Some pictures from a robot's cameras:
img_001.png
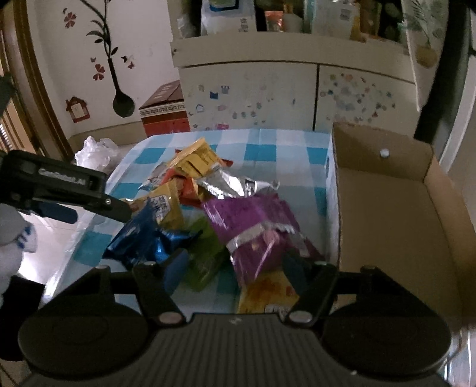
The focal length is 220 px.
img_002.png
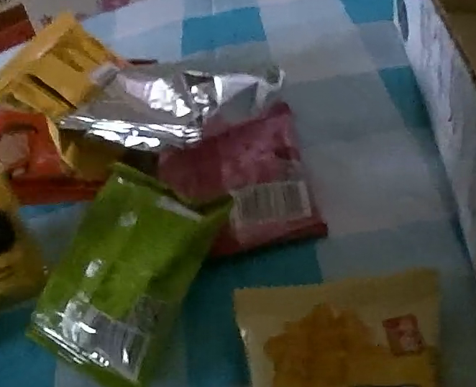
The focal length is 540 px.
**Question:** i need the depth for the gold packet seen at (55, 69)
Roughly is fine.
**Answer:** The gold packet seen at (55, 69) sits about 26 cm away.

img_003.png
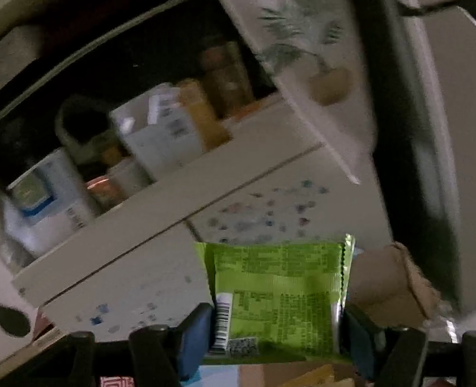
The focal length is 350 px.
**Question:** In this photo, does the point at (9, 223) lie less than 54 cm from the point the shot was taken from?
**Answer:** Yes

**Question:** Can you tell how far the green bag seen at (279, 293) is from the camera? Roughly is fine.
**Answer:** Somewhere near 13 cm.

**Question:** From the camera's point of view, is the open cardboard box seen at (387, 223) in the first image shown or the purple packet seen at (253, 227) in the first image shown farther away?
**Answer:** The open cardboard box is the farther one.

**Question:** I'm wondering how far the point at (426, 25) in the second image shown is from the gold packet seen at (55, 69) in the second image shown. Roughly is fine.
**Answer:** 18 cm or so.

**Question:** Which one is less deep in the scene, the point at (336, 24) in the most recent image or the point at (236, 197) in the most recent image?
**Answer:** It's the point at (336, 24) in the most recent image.

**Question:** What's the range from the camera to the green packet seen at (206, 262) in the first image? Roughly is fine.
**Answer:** The green packet seen at (206, 262) in the first image sits about 22 cm away.

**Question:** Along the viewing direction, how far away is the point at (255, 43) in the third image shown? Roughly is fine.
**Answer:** 37 cm from the camera.

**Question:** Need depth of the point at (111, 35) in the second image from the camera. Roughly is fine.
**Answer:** 39 cm or so.

